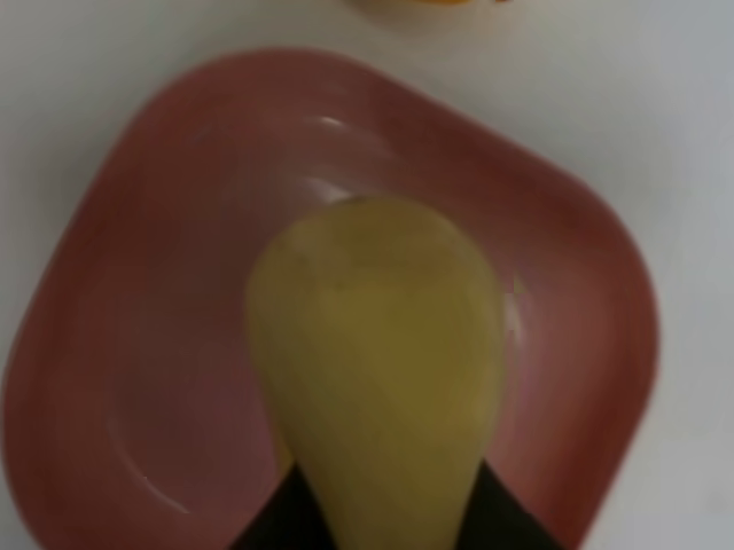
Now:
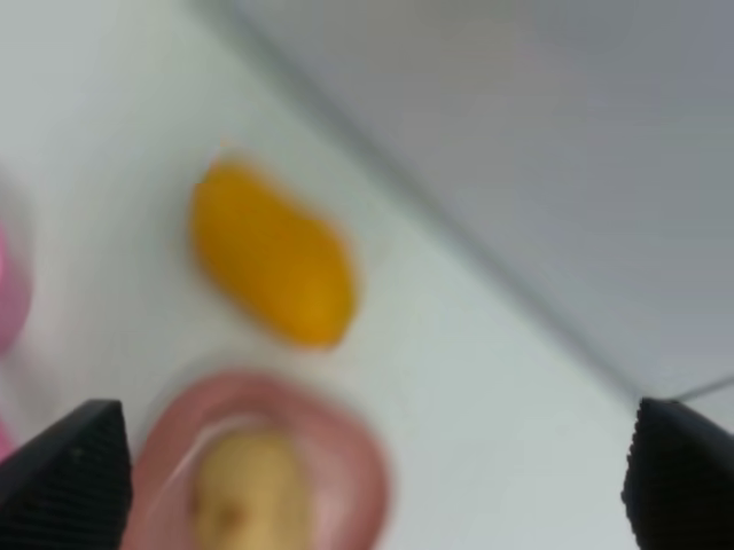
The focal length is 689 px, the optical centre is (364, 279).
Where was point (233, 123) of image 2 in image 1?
out of view
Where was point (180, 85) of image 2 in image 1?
out of view
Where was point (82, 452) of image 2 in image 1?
on the gripper
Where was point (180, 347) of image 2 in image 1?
[90, 81]
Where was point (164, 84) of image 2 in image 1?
out of view
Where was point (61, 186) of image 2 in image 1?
out of view
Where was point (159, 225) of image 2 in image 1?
out of view
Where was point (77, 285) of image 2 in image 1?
out of view
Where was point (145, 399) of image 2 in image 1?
[36, 174]
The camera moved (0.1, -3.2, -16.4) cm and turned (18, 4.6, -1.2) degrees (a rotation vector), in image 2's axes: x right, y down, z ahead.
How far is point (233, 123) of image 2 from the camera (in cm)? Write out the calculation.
In image 1: out of view, so can't triangulate
Depth ≈ 42.3 cm
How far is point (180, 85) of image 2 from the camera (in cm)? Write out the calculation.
In image 1: out of view, so can't triangulate
Depth ≈ 42.9 cm
